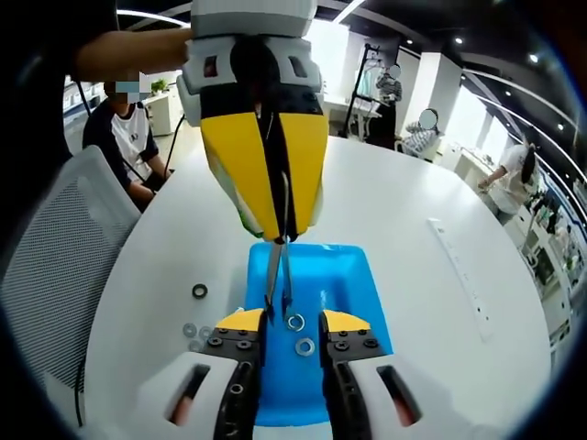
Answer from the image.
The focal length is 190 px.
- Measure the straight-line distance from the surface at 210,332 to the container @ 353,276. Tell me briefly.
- It's about 16.8 cm.
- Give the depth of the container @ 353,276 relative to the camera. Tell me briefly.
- Roughly 20.8 cm from the viewpoint.
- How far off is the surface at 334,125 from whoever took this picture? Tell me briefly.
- Looks like 255.3 cm.
